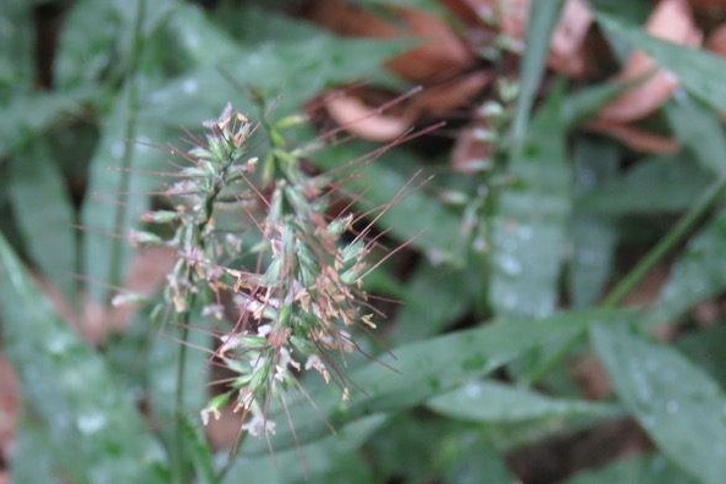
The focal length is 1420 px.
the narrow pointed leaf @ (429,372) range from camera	247 millimeters
